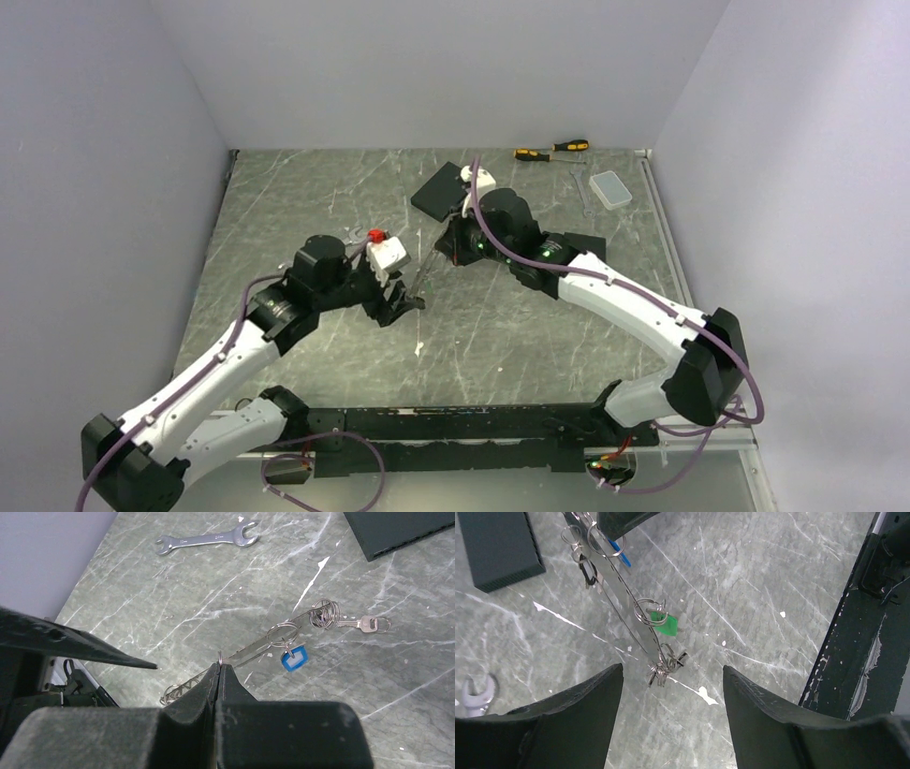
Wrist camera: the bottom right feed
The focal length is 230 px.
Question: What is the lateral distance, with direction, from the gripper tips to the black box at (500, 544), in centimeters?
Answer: 28.7 to the left

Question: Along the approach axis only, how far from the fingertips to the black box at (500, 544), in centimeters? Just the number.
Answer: 26.9

